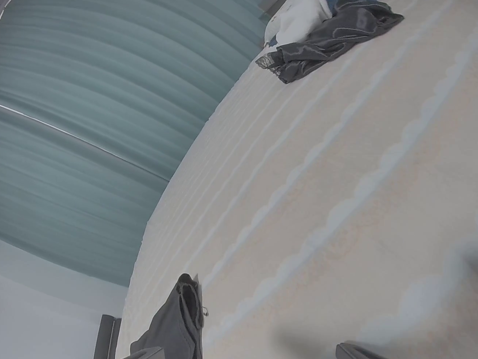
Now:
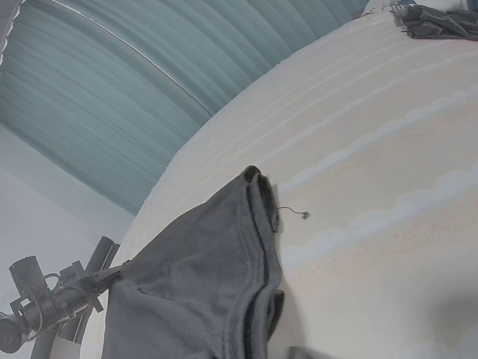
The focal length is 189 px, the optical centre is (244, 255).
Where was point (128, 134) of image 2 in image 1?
[99, 217]
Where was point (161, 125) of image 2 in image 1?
[126, 201]
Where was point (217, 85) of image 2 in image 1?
[163, 152]
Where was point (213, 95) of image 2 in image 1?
[163, 162]
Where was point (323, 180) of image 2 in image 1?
[212, 288]
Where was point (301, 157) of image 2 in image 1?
[205, 264]
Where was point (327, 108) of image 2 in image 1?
[219, 208]
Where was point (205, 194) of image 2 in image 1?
[166, 287]
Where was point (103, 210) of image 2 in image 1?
[97, 290]
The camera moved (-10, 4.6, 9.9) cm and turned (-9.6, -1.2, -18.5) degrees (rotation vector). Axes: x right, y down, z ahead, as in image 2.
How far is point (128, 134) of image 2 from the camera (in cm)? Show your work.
Same point in image 1: (99, 217)
Lens distortion: too large to triangulate
Depth ≈ 139.7 cm
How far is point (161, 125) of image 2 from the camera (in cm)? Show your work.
Same point in image 1: (126, 201)
Lens distortion: too large to triangulate
Depth ≈ 136.8 cm
